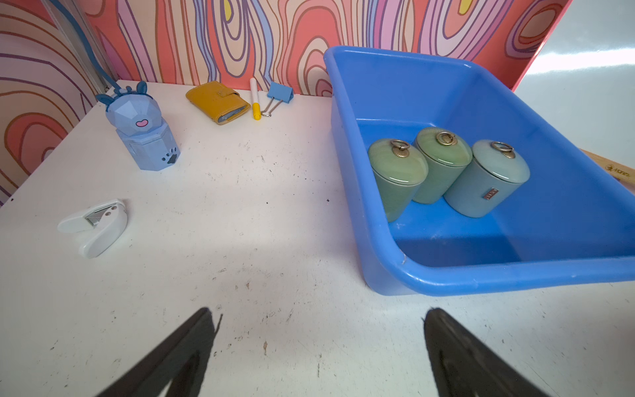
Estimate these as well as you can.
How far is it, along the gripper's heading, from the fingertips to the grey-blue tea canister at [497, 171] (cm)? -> 21 centimeters
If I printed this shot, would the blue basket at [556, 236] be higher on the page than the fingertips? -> yes
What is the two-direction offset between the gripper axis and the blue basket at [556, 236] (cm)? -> right by 31 centimeters, down by 9 centimeters
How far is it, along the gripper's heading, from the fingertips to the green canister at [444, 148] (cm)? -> 23 centimeters
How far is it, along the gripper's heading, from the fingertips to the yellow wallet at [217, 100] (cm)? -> 40 centimeters
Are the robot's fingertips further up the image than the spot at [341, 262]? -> no
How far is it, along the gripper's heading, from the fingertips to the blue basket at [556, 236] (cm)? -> 17 centimeters
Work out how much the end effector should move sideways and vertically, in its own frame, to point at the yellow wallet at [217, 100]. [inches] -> left by 8 inches, up by 2 inches
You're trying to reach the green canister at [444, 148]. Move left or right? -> right
